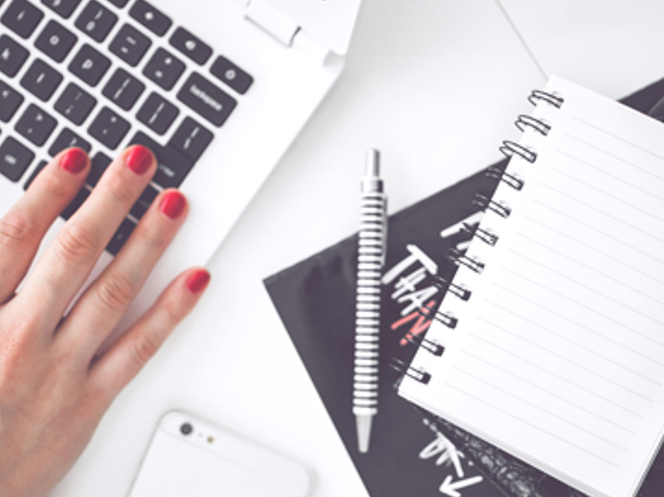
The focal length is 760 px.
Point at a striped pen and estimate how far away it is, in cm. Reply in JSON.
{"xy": [368, 297], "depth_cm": 33.9}
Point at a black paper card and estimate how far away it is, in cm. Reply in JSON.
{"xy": [325, 351], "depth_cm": 35.5}
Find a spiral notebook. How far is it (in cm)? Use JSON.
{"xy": [592, 290], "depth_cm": 30.3}
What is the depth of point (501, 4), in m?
0.357
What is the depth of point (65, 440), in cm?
34.9
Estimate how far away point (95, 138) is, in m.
0.329
